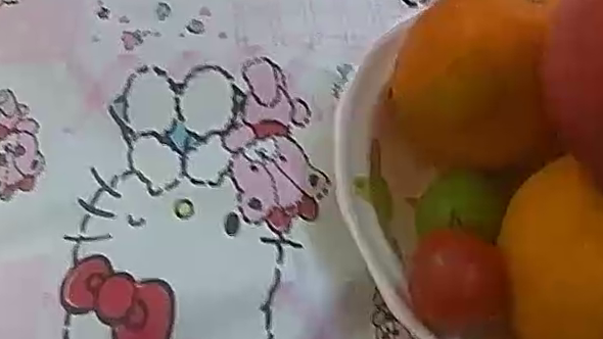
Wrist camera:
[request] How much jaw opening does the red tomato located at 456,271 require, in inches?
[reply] around 1.3 inches
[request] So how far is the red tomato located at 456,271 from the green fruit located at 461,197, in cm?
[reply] around 3.7 centimetres
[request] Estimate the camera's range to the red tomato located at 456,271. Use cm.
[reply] around 19.5 centimetres
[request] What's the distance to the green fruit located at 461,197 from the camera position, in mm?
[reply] around 221 millimetres
